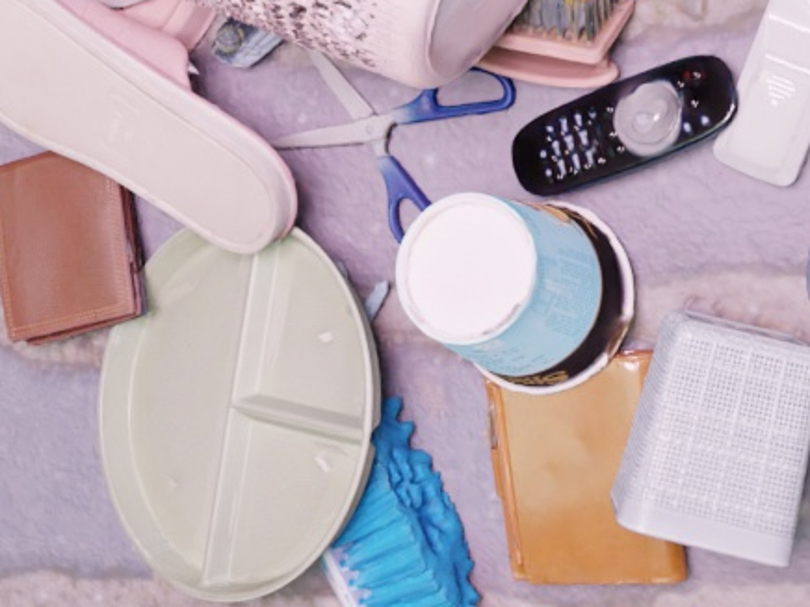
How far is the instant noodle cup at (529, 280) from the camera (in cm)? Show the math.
Endpoints: (396, 289), (634, 289)
Real span ~ 12.8 cm
Span in the image = 634 - 396 = 238 px
Focal length ~ 1700 px
Depth = focal length * real span / span in the image = 1700 * 12.8 / 238 = 91.4 cm
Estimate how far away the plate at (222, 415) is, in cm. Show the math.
Endpoints: (196, 233), (196, 598)
Real span ~ 21.9 cm
Span in the image = 598 - 233 = 365 px
Depth = focal length * real span / span in the image = 1700 * 21.9 / 365 = 102.0 cm
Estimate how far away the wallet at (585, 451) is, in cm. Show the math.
Endpoints: (620, 351), (660, 584)
Real span ~ 13.5 cm
Span in the image = sqrt((660 - 620)**2 + (584 - 351)**2) = 236 px
Depth = focal length * real span / span in the image = 1700 * 13.5 / 236 = 97.2 cm
